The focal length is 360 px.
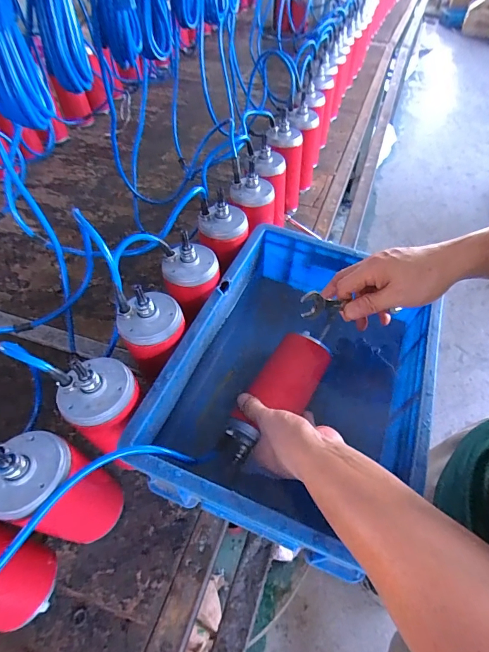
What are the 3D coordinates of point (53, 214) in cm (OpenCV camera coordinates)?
(-42.1, -24.8, 82.9)

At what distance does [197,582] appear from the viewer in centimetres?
42.2

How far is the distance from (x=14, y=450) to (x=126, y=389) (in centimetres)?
10.7

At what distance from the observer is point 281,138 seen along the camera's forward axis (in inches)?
27.57

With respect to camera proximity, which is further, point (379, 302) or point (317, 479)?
point (379, 302)

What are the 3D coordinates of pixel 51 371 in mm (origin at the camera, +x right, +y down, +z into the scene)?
(-187, 44, 367)

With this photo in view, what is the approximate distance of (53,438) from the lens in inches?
14.04

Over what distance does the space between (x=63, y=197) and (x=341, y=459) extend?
0.856 metres

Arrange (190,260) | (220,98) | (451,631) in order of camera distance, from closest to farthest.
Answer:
(451,631), (190,260), (220,98)

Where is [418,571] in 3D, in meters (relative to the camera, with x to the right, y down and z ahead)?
(0.112, 0.157, 0.228)

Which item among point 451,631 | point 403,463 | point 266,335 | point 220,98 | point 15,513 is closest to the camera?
point 451,631

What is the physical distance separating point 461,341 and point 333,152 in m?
1.006

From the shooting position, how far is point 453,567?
22.2 centimetres

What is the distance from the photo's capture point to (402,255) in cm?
39.2

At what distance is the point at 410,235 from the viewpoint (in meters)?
1.986

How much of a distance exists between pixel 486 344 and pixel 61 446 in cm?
165.9

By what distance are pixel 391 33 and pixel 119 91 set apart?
53.32 inches

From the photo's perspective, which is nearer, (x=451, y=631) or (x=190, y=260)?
(x=451, y=631)

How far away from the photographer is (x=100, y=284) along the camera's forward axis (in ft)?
2.318

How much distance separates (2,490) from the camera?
0.326 m

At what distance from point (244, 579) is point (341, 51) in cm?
124.9

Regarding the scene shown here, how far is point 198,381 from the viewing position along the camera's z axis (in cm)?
50.2
